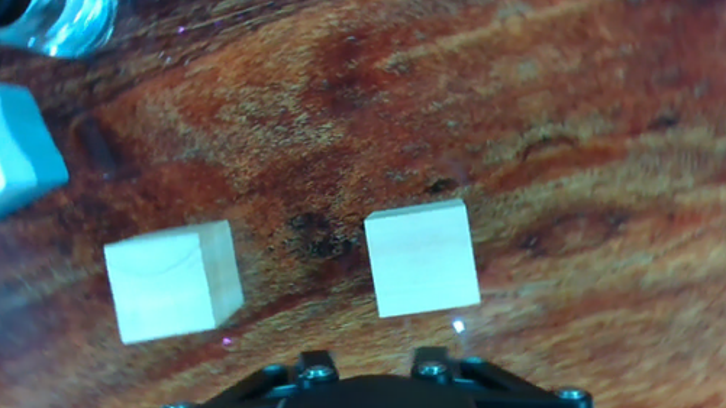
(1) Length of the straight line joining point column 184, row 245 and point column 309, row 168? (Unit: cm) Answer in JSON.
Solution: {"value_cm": 9.8}
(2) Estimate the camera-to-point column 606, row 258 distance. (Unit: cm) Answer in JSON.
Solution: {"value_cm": 42.5}
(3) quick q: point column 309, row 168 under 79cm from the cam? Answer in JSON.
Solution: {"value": true}
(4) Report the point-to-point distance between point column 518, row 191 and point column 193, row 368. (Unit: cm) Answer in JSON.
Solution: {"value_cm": 25.2}
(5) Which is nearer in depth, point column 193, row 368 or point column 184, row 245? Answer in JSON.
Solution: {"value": "point column 184, row 245"}
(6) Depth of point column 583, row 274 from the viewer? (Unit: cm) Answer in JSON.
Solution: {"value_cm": 42.7}
